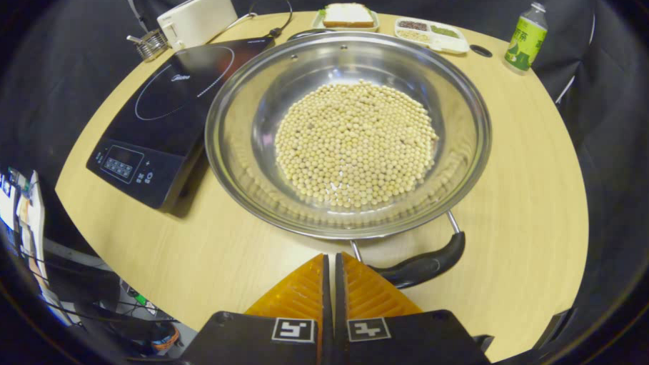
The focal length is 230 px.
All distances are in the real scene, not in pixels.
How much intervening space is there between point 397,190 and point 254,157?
5.90 inches

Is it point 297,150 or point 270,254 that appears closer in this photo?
point 270,254

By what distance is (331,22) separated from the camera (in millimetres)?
369

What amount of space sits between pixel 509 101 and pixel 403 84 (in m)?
0.212

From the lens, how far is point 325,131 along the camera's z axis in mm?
255

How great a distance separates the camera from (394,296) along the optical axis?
0.096 metres

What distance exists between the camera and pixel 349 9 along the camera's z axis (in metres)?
0.394

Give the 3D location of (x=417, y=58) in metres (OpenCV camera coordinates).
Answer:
(0.116, -0.173, 0.229)

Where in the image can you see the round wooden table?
[534, 176]

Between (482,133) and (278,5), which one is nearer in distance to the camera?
(482,133)

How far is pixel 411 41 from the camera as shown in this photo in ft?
1.123

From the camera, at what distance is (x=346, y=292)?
10.2 centimetres

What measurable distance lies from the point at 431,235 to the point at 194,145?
27.6 cm

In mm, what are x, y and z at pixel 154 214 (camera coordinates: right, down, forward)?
(-229, 54, 246)

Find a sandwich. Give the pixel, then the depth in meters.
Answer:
(347, 16), 0.378 meters

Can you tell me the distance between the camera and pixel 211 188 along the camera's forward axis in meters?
0.255

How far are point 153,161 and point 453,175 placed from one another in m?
0.323

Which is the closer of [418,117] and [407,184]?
[407,184]

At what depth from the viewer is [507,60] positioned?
11.63 inches
